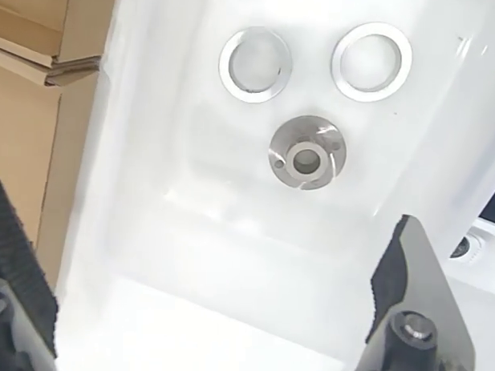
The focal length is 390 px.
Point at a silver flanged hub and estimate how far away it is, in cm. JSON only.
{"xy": [307, 146], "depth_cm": 26.5}
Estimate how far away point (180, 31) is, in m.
0.277
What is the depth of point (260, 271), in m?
0.342
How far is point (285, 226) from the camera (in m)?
0.319
